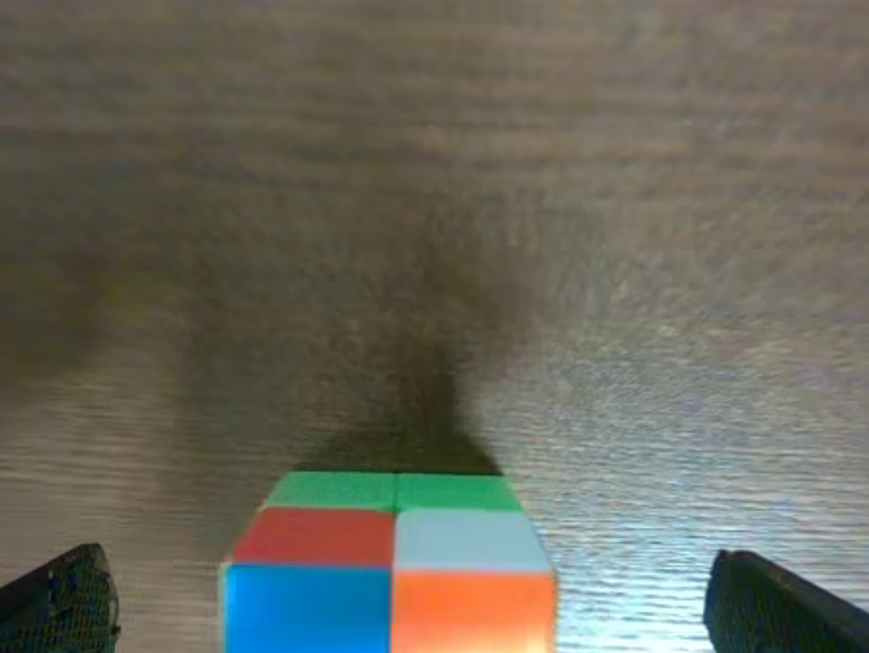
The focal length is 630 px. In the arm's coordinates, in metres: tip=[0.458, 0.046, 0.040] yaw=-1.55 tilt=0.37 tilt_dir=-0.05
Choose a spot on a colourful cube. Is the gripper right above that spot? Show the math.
Colourful cube: at (390, 577)
Where the gripper would land: (415, 580)
Gap right in the image ~ -0.004 m
Gap up in the image ~ 0.001 m
Image right, in the arm's axes = (cos(yaw), sin(yaw)) = (cos(-1.55), sin(-1.55)) = (0.021, -1.000)
Image up, in the arm's axes = (-sin(yaw), cos(yaw)) = (1.000, 0.021)
Move = gap right * image right + gap up * image up = -0.004 * (0.021, -1.000) + 0.001 * (1.000, 0.021) = (0.001, 0.004) m
New position = tip + move = (0.458, 0.046) + (0.001, 0.004) = (0.459, 0.050) m
Length of the move = sqrt(0.001**2 + 0.004**2) = 0.004 m
Lined up (within 0.02 m)? 0.004 < 0.02, so yes
